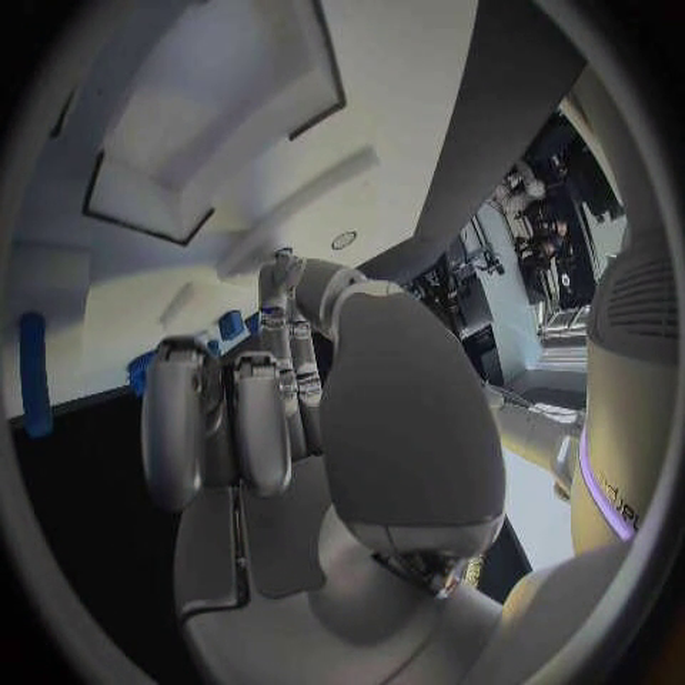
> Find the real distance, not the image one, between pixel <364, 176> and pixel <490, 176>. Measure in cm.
17.7 cm
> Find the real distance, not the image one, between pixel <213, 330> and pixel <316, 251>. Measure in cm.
12.8 cm
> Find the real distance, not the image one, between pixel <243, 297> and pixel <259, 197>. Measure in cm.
9.5 cm
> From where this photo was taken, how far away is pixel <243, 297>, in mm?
155 mm
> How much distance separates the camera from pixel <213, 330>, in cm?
17.8 cm
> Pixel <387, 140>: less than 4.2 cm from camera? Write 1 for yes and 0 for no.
0
